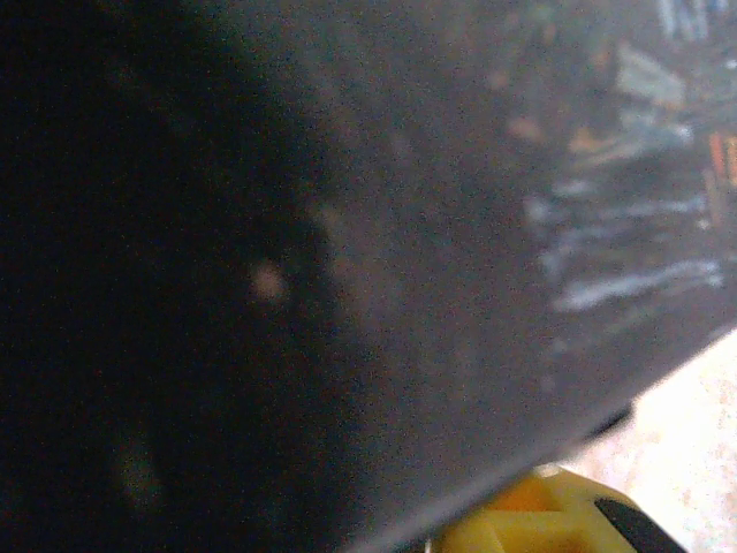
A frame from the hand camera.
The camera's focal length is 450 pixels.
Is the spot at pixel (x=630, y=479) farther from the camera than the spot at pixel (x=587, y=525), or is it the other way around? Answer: spot at pixel (x=630, y=479)
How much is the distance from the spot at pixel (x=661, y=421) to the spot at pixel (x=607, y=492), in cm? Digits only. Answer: 21.0
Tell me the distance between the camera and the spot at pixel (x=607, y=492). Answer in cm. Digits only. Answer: 6.5
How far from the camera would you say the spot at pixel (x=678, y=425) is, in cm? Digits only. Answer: 24.5
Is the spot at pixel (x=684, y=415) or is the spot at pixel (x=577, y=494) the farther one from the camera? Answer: spot at pixel (x=684, y=415)
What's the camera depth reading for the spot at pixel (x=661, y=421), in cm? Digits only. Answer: 23.2
